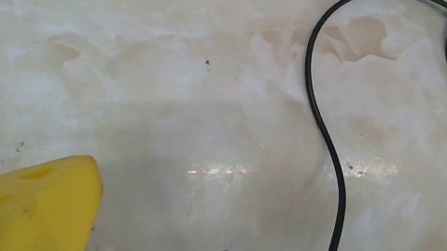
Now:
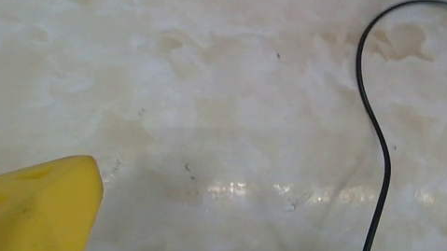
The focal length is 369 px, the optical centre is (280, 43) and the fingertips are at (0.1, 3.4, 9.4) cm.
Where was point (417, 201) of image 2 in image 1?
[377, 230]
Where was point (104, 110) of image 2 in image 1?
out of view
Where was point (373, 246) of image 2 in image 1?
out of view
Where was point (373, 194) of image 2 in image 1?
[324, 227]
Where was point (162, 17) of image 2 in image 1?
[52, 18]
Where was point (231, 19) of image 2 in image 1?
[147, 18]
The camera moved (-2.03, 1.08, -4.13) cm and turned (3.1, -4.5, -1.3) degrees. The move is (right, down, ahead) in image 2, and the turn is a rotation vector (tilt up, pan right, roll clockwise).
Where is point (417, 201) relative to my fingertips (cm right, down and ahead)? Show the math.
Match in image 1: (377, 230)
Lens distortion: small
Without the rotation = (377, 230) rotated by (-3.1, 4.5, 1.3) degrees = (407, 263)
Parallax in y = 263 − 201 = 62 px
Pixels from centre = 263 − 43 = 220 px
Depth = (focal length × move down − pixels from centre × move ahead) / parallax = (369 × 1.08 − 220 × (-4.13)) / 62 = (398.52 − (-908.6)) / 62 = 1307.12 / 62 = 21.1 cm
Right of the camera = (x − centre x) × depth / focal length = (417 − 280) × 21.1 / 369 = 7.8 cm
Down from the camera = (y − centre y) × depth / focal length = (201 − 43) × 21.1 / 369 = 9.0 cm
Offset = (right, down, depth) − fingertips = (7.8, 9.0, 21.1) − (0.1, 3.4, 9.4) = (7.7, 5.6, 11.7) cm
Between the fingers? no
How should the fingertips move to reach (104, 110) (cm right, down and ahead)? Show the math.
Match in image 1: out of view, so can't triangulate
Estimated depth ≈ 18.6 cm
Right of the camera = (x − centre x) × depth / focal length = (104 − 280) × 18.6 / 369 = -8.9 cm
Down from the camera = (y − centre y) × depth / focal length = (110 − 43) × 18.6 / 369 = 3.4 cm
Offset = (right, down, depth) − fingertips = (-8.9, 3.4, 18.6) − (0.1, 3.4, 9.4) = (-9.0, 0.0, 9.2) cm
Between the fingers? no
